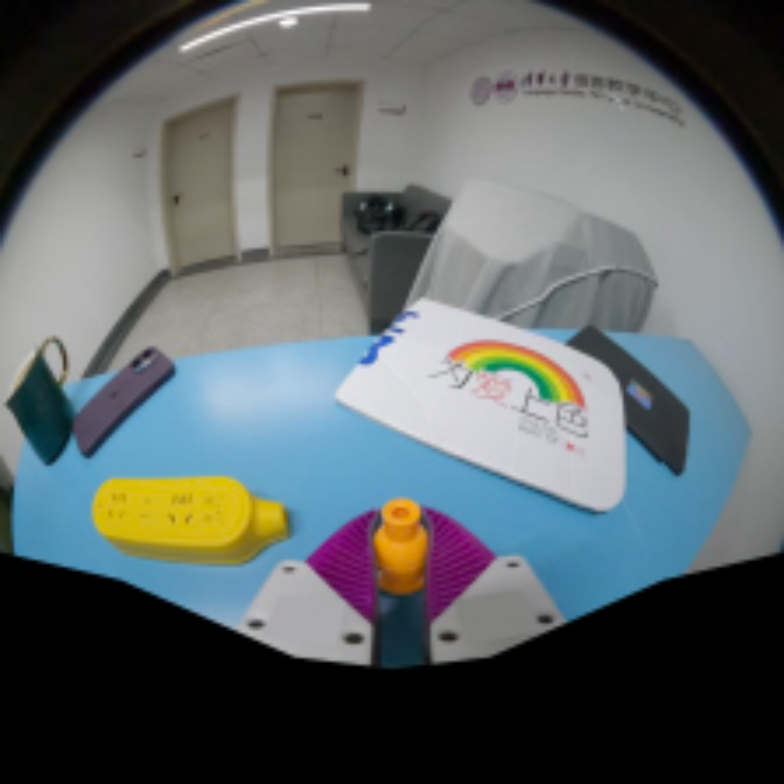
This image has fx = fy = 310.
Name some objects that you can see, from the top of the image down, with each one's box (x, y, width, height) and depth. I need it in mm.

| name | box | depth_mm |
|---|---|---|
| gray fabric cover | [406, 182, 252, 150] | 588 |
| gray sofa | [340, 186, 112, 146] | 1470 |
| black bag | [357, 196, 49, 38] | 2161 |
| black bag | [406, 210, 35, 24] | 1834 |
| white rainbow board | [336, 298, 290, 213] | 274 |
| yellow power strip | [91, 476, 196, 88] | 152 |

